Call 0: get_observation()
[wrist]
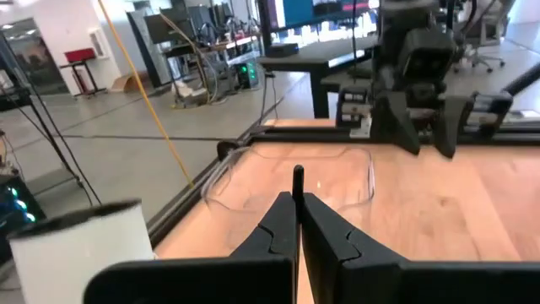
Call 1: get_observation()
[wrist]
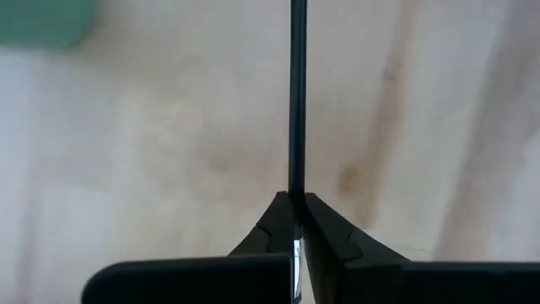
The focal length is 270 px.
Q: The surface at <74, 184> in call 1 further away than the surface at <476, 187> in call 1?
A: Yep
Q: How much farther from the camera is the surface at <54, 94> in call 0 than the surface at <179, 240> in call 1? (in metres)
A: 5.31 meters
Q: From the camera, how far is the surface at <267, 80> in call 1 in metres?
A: 0.14 meters
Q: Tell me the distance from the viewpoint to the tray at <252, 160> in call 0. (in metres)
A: 0.71 meters
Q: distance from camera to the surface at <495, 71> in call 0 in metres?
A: 3.38 meters
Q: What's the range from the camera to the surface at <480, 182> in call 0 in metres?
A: 0.50 meters
